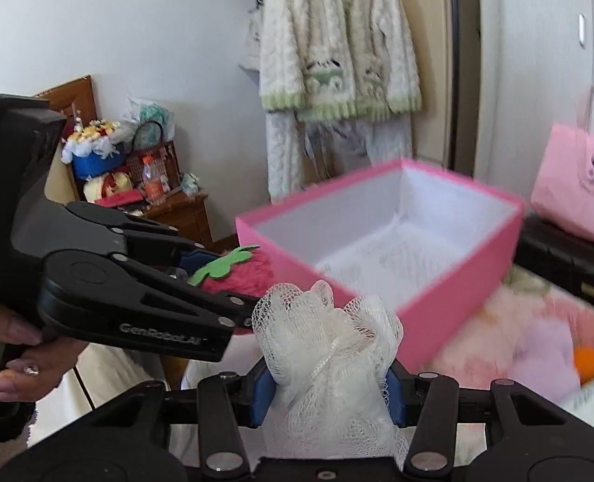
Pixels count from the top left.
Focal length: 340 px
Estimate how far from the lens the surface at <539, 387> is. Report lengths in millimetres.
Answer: 218 mm
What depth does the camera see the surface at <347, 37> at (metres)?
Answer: 0.951 m
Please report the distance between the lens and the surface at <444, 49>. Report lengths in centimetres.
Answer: 100.1 cm
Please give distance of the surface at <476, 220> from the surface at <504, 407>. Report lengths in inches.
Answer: 16.2 in
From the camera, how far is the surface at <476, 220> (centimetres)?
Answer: 42.4 cm
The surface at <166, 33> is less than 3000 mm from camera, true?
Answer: yes
